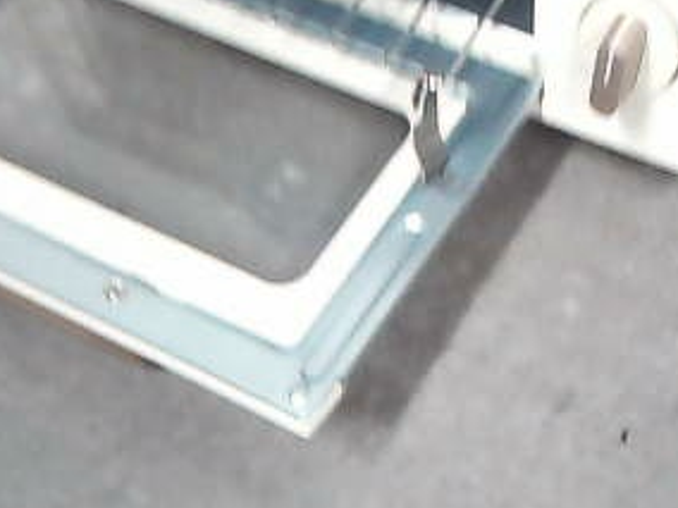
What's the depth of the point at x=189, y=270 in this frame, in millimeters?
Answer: I'd estimate 362 mm.
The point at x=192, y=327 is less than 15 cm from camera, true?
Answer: no
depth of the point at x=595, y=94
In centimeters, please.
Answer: That's 35.9 cm.
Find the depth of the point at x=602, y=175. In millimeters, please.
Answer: The camera is 427 mm from the point at x=602, y=175.
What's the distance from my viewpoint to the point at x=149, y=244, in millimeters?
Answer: It's about 372 mm away.
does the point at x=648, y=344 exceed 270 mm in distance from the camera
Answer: yes
